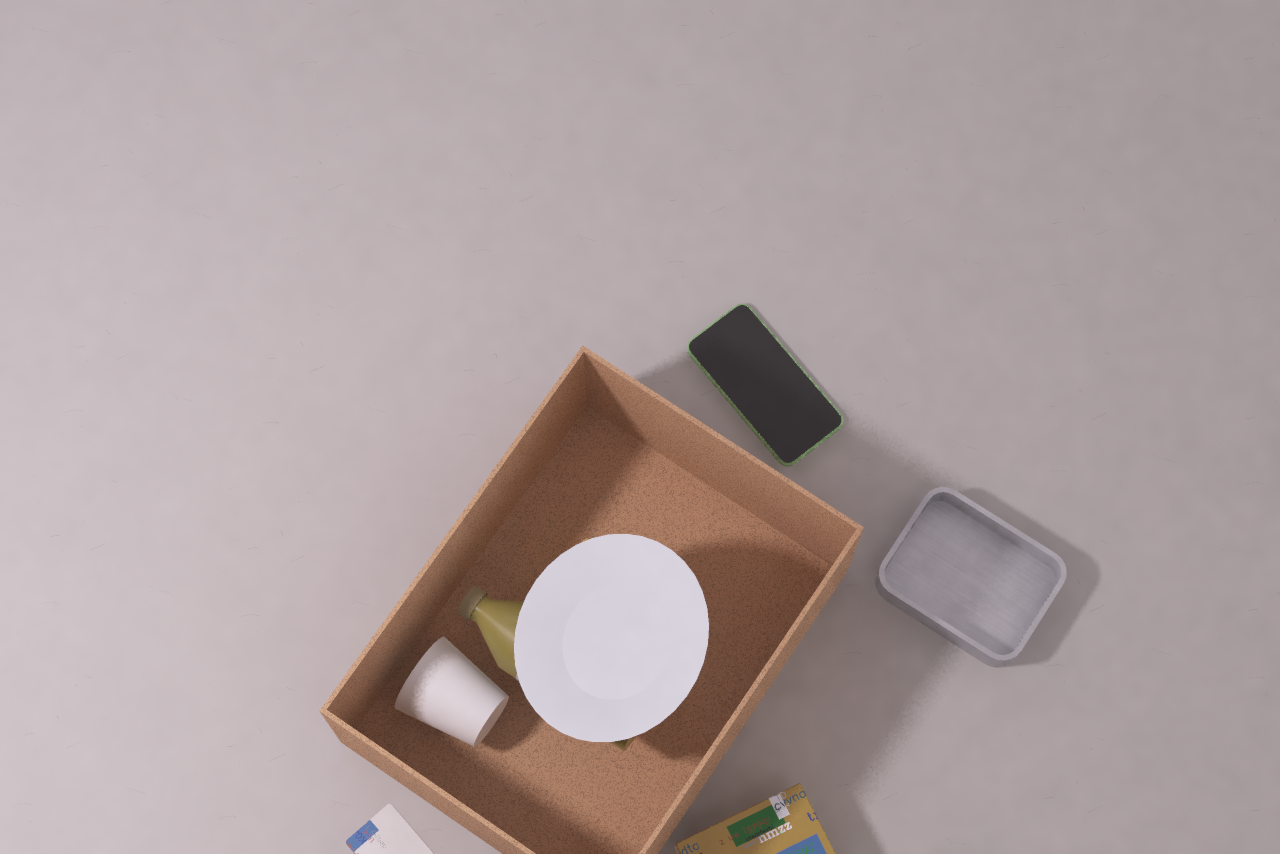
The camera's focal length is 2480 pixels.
Q: In this picture, how far from the camera is the plate near (611,638), in feet? Tell me briefly.
A: The camera is 7.2 ft from the plate near (611,638).
Q: How far from the camera would you say the phone near (765,385) is, in feet? Tell me briefly.
A: 7.8 ft.
Q: Report the depth value at the tray near (970,577). Measure in feet. Tell me briefly.
A: Close to 7.7 ft.
Q: Measure how far the surface at (1078,286) and the tray near (970,577) are from each other. Measure in feet. Tell me briefly.
A: About 1.0 ft.
Q: how far apart the cup near (452,694) and the surface at (638,816)
Measure in feet. Tell me briefly.
A: Somewhere around 0.7 ft.
